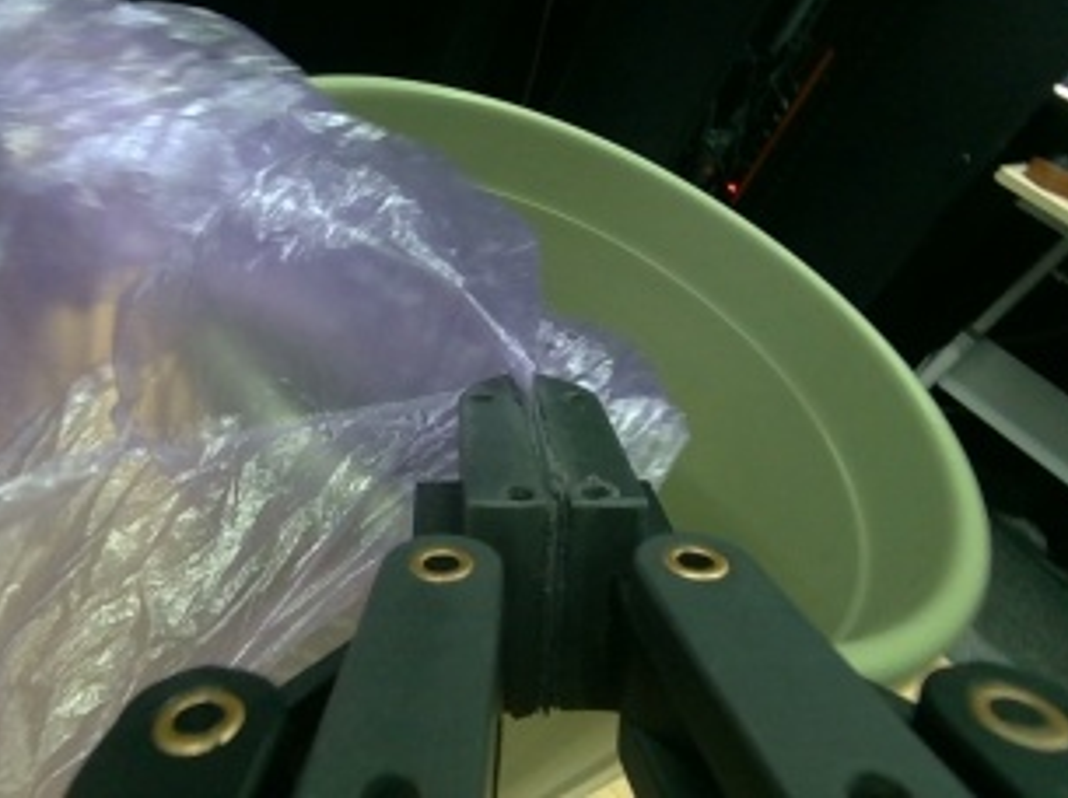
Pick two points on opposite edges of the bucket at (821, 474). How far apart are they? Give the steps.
Real span ~ 21.4 cm
Opposite edges: (433, 86), (967, 620)
Apparent span = sqrt((967 - 433)**2 + (620 - 86)**2) = 755 px
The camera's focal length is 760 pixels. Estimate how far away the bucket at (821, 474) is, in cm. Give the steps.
Depth = focal length * real span / apparent span = 760 * 21.4 / 755 = 21.5 cm
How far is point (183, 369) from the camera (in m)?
0.156
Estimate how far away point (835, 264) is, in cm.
171.0
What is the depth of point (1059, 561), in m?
1.819
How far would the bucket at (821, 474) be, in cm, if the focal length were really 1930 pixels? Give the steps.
Depth = focal length * real span / apparent span = 1930 * 21.4 / 755 = 54.7 cm
